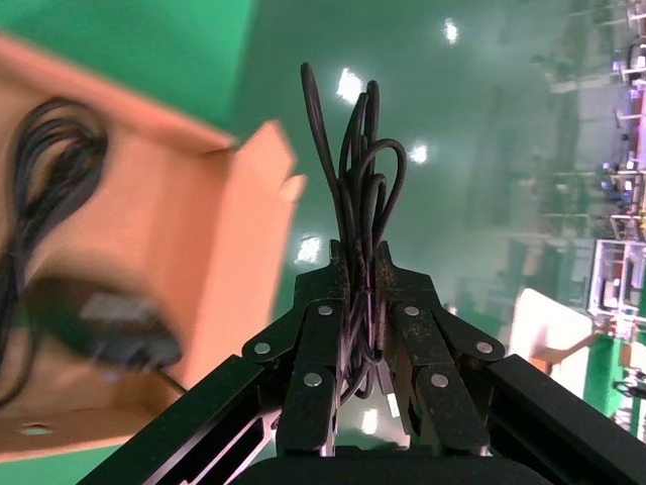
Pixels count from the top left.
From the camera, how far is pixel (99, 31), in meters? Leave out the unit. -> 0.324
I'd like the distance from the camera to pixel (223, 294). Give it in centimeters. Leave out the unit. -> 41.5
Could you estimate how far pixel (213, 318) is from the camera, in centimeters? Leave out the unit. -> 40.4
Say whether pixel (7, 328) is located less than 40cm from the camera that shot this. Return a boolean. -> True
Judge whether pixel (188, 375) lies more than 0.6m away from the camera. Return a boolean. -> False
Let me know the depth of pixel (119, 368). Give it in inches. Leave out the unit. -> 14.1
